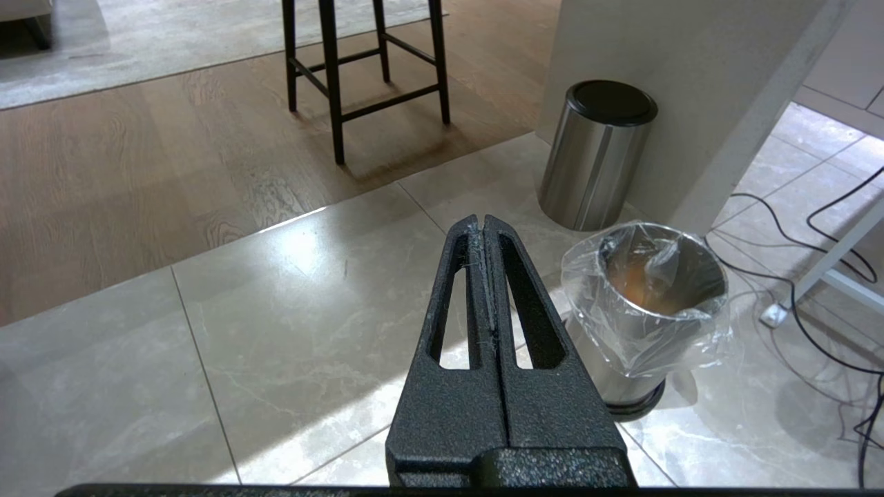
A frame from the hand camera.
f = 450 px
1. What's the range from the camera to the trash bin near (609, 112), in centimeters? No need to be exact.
Approximately 97 cm
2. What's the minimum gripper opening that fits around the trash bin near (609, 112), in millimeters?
Approximately 197 mm
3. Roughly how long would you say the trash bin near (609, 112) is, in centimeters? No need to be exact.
Approximately 37 cm
